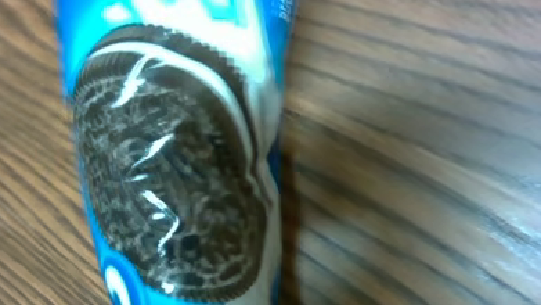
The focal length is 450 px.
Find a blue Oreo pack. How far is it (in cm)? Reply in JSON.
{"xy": [176, 35], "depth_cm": 7.4}
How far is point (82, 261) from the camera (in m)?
0.130
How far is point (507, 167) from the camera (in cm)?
9.2
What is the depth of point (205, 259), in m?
0.073
